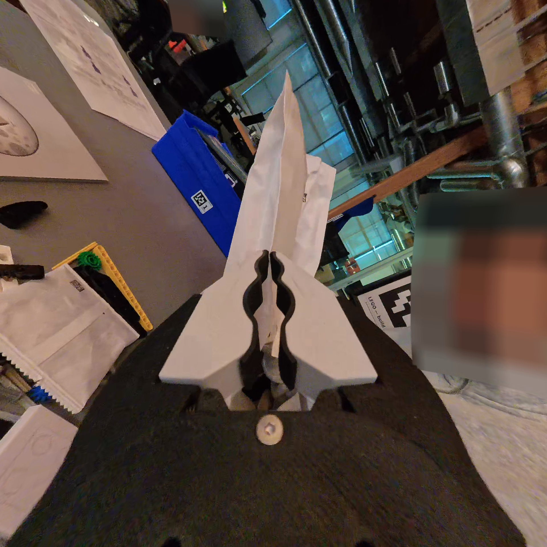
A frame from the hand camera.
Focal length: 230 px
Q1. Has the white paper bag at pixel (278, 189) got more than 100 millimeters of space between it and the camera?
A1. Yes.

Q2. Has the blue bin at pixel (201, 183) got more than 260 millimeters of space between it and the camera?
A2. Yes.

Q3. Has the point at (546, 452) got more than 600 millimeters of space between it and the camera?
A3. No.

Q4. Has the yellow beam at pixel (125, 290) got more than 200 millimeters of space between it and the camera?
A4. Yes.

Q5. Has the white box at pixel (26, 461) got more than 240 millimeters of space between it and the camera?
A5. No.

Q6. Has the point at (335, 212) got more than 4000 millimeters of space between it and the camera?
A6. No.

